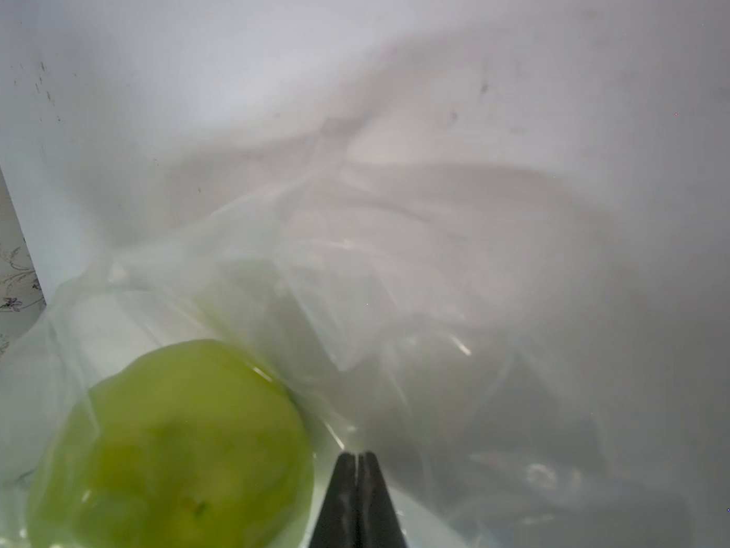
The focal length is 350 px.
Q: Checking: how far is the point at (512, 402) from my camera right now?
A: Roughly 7.0 cm
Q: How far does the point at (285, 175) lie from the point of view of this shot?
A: Roughly 8.7 cm
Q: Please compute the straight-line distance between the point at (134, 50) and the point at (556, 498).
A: Roughly 16.8 cm
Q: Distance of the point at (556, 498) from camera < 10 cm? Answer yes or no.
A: Yes
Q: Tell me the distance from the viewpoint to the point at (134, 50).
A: Roughly 11.6 cm
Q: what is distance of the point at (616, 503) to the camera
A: Roughly 6.3 cm
